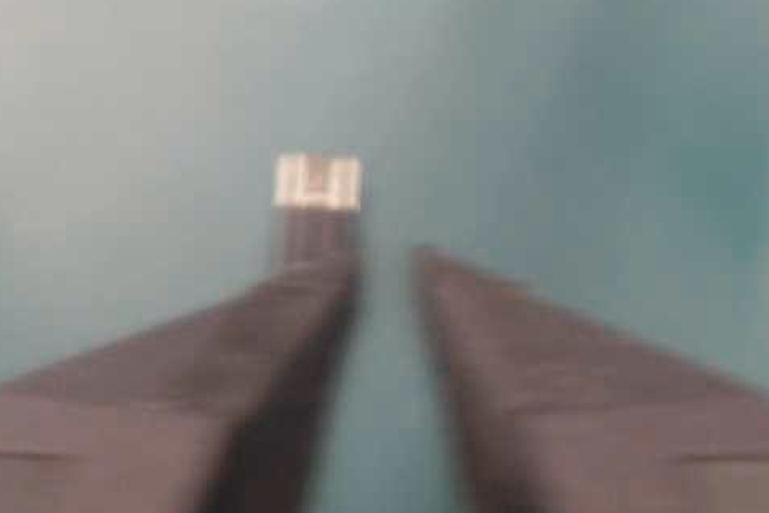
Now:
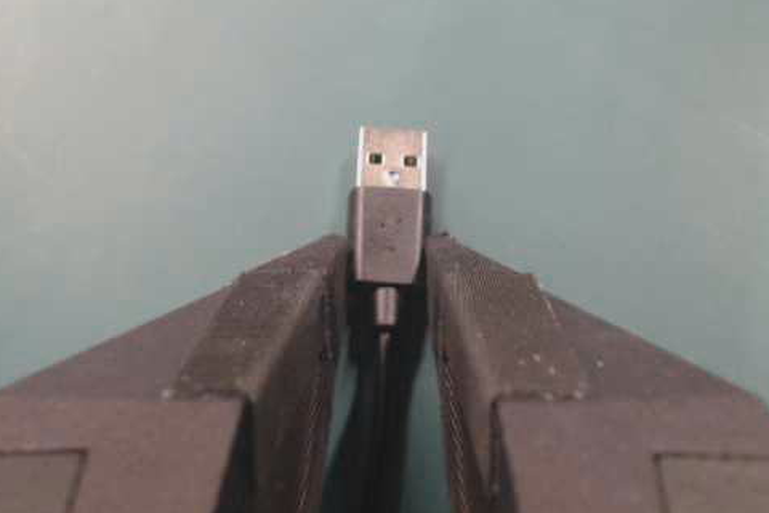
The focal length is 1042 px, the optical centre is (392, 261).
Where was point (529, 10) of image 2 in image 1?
[420, 130]
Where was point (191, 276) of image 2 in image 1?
[134, 329]
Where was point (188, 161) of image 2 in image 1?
[137, 238]
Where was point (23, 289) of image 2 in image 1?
out of view
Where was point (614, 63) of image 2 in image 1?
[485, 174]
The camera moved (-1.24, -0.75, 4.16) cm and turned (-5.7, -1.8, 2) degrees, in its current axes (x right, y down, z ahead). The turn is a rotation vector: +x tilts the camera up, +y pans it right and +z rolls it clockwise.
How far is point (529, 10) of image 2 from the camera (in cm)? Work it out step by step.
Same point in image 1: (420, 130)
Lens distortion: small
Without the rotation = (420, 130) rotated by (5.7, 1.8, -2) degrees = (447, 21)
Shift in x = 447 - 529 = -82 px
Pixels from centre = 447 - 392 = 55 px
Depth = (focal length * move right - pixels from centre * move ahead) / shift = (1042 * (-1.24) - 55 * 4.16) / (-82) = (-1292.08 - 228.8) / (-82) = -1520.88 / (-82) = 18.5 cm
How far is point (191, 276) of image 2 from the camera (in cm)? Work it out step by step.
Same point in image 1: (134, 329)
Lens distortion: small
Without the rotation = (134, 329) rotated by (5.7, 1.8, -2) degrees = (170, 233)
Shift in y = 233 - 276 = -43 px
Pixels from centre = 233 - 261 = -28 px
Depth = (focal length * move down - pixels from centre * move ahead) / shift = (1042 * (-0.75) - (-28) * 4.16) / (-43) = (-781.5 - (-116.48)) / (-43) = -665.02 / (-43) = 15.5 cm
